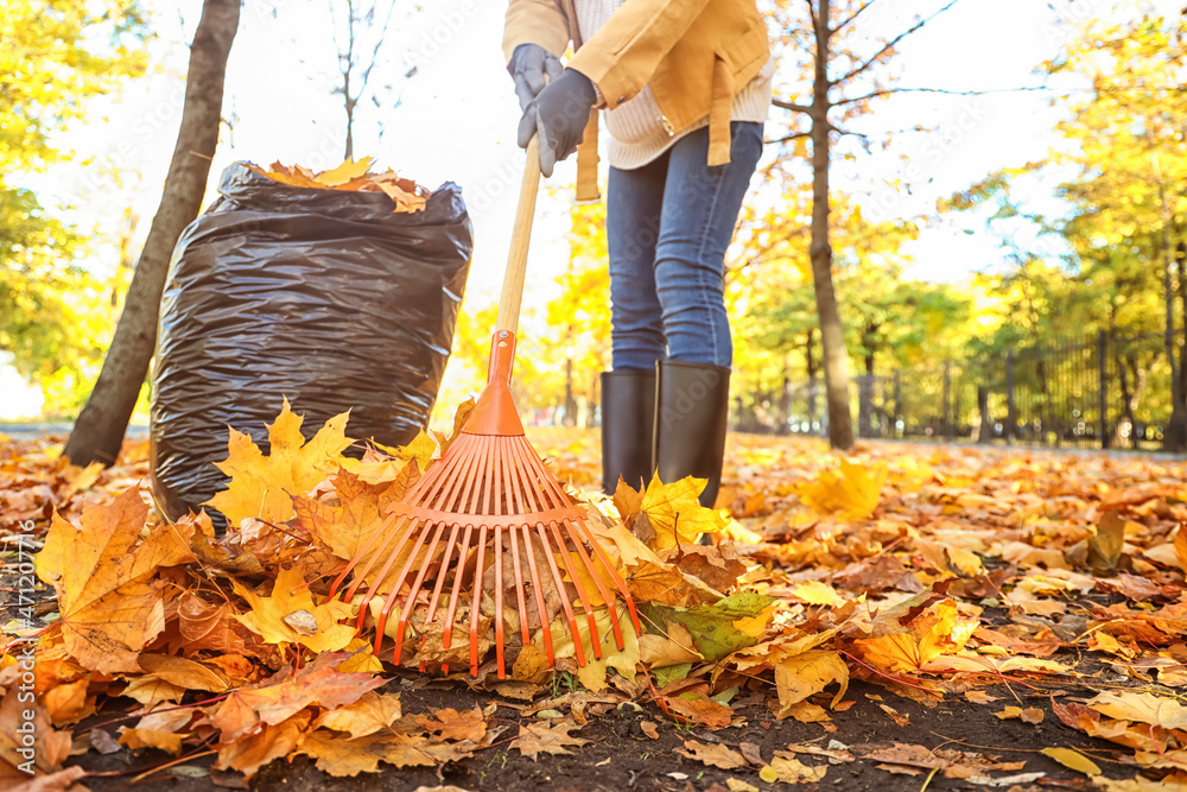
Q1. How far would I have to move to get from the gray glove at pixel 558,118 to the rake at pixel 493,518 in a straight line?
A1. approximately 0.76 meters

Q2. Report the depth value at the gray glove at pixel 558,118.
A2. approximately 1.50 meters

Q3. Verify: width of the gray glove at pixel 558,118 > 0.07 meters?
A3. yes

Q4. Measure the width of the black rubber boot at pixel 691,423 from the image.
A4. approximately 0.16 meters

